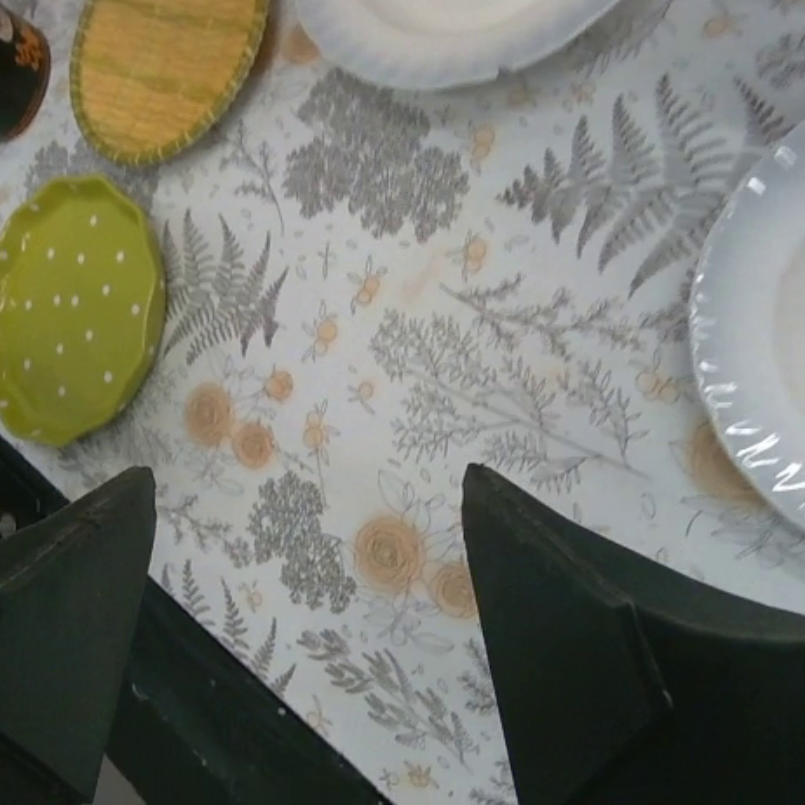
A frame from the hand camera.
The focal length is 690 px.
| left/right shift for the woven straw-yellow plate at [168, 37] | left: 10 cm |
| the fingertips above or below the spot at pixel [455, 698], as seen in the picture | above |
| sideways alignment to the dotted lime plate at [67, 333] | left: 18 cm |
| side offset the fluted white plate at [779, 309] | right: 18 cm |
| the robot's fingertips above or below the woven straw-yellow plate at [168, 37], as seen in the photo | below |
